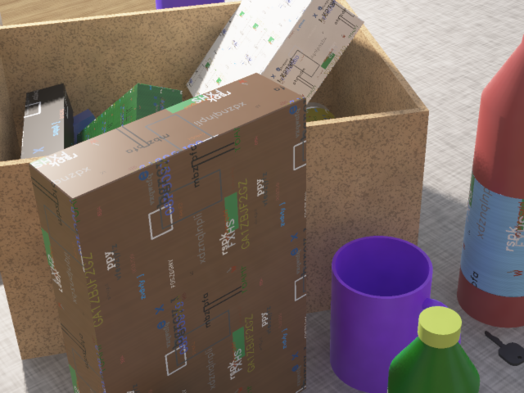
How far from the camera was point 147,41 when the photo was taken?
104.6cm

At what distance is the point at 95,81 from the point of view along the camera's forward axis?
1.06 metres

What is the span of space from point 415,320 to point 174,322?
0.760 feet

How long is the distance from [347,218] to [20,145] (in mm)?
433

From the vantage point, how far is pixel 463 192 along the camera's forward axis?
43.47 inches

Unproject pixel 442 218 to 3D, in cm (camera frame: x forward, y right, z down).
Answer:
(106.2, 21.0, 2.5)

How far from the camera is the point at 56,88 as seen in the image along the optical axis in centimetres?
102.4

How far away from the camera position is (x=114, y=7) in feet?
13.04

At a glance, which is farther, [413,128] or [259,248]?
[413,128]

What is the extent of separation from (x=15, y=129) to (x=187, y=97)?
206 mm

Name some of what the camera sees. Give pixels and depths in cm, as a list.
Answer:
- box (183,246): 65.5 cm

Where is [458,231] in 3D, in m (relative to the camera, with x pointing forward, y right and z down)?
(1.040, 0.225, 0.040)

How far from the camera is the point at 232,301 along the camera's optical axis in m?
0.72

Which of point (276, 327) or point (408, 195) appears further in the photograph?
point (408, 195)

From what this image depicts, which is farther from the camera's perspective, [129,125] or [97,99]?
[97,99]

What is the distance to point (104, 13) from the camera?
392.6 cm

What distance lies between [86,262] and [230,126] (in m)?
0.14

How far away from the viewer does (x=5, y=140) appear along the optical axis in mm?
947
